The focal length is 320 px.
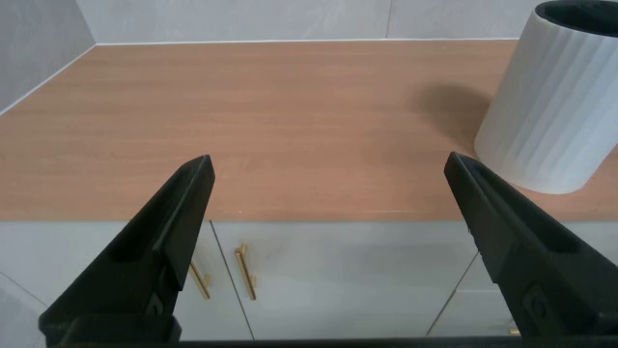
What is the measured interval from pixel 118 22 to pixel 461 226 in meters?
0.93

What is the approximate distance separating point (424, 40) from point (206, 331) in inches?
36.06

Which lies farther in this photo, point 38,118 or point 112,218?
point 38,118

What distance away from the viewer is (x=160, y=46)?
827mm

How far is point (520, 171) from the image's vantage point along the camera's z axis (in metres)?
0.39

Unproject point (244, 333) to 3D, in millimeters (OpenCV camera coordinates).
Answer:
(-148, 362, 732)

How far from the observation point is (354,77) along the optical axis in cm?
66.5

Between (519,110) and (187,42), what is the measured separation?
0.80 metres

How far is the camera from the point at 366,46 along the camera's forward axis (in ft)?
2.62

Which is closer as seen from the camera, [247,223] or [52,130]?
[247,223]

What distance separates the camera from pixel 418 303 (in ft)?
1.97

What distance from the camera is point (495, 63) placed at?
71.8 cm

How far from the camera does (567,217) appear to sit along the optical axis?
0.39m

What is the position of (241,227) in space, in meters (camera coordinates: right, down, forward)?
(-0.085, 0.063, 0.402)

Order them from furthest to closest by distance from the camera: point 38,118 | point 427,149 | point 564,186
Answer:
1. point 38,118
2. point 427,149
3. point 564,186

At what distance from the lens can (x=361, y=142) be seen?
0.50 meters

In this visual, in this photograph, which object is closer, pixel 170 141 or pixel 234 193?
pixel 234 193

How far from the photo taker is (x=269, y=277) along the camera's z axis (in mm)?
512

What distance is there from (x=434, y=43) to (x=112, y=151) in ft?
2.54

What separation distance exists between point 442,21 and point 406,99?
14.14 inches

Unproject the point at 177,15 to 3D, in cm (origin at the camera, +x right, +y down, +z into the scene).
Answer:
(-33.4, -41.5, 79.3)

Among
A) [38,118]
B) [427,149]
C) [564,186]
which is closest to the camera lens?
[564,186]

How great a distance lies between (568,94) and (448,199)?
0.17 metres
